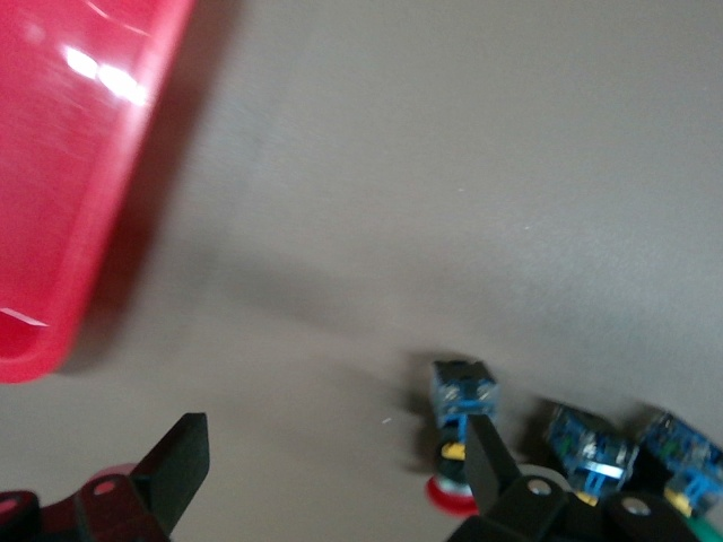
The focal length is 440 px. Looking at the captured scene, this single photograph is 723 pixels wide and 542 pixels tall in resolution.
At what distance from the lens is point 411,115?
9.20 inches

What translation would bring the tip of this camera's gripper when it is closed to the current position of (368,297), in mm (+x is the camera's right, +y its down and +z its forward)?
(13, -50, 87)

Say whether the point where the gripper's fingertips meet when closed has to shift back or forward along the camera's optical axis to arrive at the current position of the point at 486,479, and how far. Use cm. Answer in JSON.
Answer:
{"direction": "back", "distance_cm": 4.0}

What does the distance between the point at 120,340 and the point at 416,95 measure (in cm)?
21.9

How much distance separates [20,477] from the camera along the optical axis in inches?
10.70

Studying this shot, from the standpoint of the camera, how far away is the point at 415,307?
0.251m

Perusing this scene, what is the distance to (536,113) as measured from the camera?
0.761 ft

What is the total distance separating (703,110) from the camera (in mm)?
230

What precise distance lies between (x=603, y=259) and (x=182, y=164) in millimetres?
240

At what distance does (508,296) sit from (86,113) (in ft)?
0.836

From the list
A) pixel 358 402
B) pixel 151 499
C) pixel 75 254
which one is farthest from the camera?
pixel 358 402

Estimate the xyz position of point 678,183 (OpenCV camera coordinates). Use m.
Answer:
(0.171, -0.050, 0.236)

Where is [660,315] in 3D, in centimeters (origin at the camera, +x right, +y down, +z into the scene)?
(16.9, 2.3, 24.9)

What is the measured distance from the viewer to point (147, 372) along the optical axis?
0.259 m

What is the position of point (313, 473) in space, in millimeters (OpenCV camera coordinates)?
(-32, 122, 269)

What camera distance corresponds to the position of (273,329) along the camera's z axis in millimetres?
254

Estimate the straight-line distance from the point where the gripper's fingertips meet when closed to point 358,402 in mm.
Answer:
98

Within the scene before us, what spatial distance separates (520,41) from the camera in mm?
226

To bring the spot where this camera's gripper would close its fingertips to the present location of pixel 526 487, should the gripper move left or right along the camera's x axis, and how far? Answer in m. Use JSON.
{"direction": "right", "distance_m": 0.049}

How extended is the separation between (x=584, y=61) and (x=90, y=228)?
266 mm

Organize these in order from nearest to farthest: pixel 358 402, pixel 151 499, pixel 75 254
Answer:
pixel 151 499 → pixel 75 254 → pixel 358 402

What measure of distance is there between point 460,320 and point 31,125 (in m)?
0.262

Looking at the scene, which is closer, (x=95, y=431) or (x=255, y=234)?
(x=255, y=234)

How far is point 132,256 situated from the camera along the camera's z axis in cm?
24.8

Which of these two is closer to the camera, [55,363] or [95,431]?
[55,363]

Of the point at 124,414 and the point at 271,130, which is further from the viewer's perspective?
the point at 124,414

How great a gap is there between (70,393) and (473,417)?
0.246m
